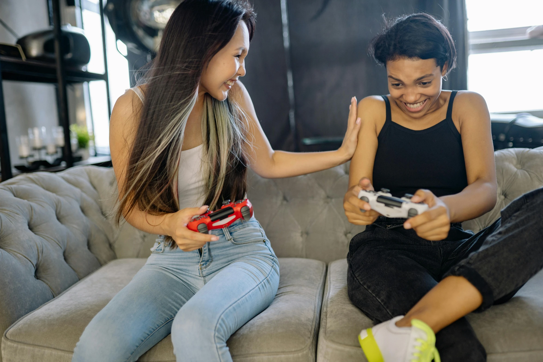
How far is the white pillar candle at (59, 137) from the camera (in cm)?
228.3
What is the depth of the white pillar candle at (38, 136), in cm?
219.7
